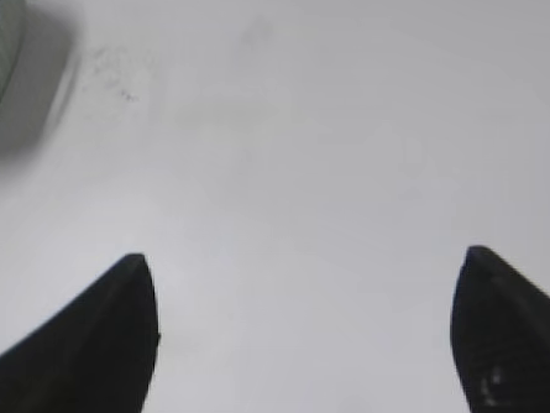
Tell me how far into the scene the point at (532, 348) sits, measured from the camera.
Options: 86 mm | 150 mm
86 mm
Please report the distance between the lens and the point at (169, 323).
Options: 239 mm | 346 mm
346 mm
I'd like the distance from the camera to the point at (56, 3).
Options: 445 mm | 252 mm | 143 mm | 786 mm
445 mm
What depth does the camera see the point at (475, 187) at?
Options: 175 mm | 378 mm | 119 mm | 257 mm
378 mm
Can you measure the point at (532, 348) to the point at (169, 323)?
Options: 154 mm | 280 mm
280 mm
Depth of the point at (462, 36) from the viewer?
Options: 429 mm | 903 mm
429 mm
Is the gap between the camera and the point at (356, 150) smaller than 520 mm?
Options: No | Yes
Yes
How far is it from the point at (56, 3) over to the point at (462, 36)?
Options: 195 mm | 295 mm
295 mm
